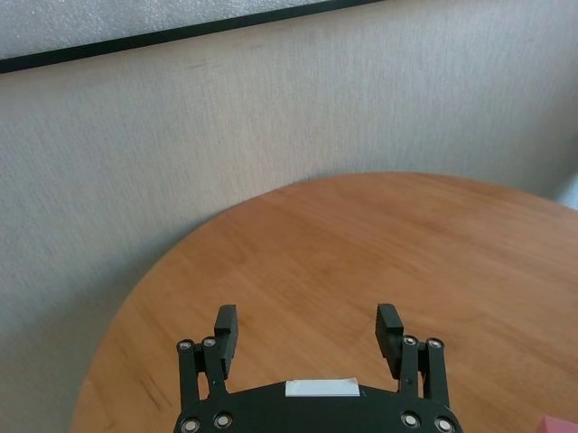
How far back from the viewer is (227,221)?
1.676 feet

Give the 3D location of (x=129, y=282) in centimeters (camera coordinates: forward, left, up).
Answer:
(52.1, 22.9, -9.2)

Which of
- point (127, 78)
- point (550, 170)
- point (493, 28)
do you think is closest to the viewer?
point (127, 78)

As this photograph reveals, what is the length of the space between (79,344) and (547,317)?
0.60 metres

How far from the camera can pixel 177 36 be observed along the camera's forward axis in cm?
37.5

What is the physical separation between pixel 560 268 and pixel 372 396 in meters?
0.37

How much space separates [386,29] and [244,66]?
0.23m

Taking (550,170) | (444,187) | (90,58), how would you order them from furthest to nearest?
(550,170) > (444,187) > (90,58)

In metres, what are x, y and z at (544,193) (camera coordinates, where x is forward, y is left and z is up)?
(1.058, -0.782, 0.081)

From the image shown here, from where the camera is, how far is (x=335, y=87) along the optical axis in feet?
1.75

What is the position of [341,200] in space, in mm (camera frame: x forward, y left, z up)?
(520, -83, 29)

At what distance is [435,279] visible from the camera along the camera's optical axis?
37.6 cm

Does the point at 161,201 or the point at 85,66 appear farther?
the point at 161,201

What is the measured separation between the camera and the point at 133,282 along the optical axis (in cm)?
52.3

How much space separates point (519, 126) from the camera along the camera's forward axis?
0.82 m

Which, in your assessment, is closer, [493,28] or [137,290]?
[137,290]

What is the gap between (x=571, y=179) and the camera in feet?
3.61

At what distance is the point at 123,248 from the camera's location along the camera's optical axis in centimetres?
49.2

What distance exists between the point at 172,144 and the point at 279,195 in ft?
0.58

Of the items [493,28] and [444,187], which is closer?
[444,187]

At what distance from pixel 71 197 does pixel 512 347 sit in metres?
0.49

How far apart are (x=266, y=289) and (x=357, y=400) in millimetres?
294

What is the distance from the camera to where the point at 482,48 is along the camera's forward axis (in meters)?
0.64
